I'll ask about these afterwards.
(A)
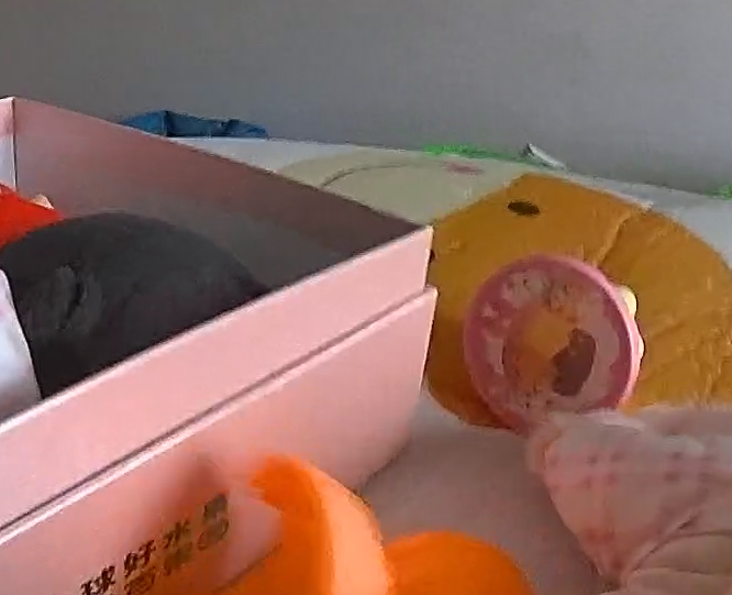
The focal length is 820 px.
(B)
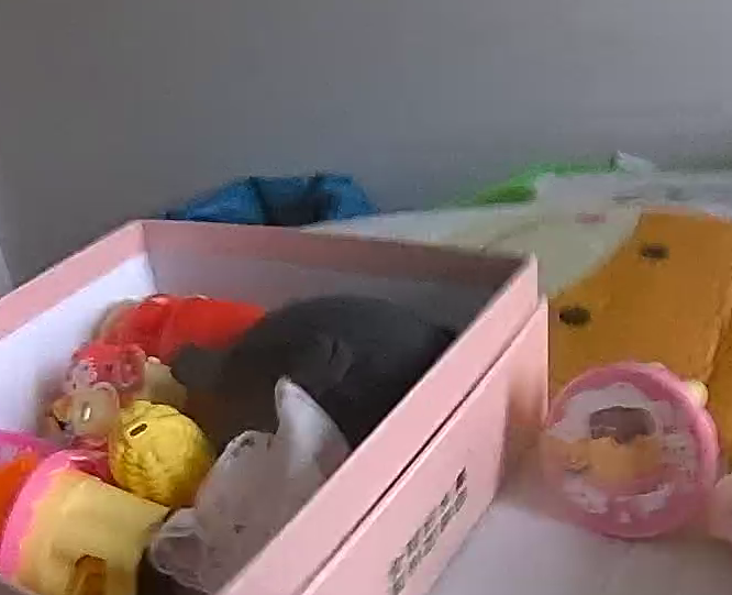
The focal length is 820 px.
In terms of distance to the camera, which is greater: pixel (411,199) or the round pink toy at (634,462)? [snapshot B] Probably pixel (411,199).
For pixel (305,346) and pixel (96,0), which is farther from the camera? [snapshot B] I'd go with pixel (96,0).
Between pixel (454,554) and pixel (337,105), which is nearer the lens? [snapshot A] Pixel (454,554) is in front.
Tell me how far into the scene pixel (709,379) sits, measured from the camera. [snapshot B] About 307 mm from the camera.
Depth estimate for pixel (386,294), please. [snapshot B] It's 303 mm away.
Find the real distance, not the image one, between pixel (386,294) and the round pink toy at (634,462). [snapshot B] Roughly 109 mm.
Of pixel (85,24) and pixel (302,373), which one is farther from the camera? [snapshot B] Pixel (85,24).
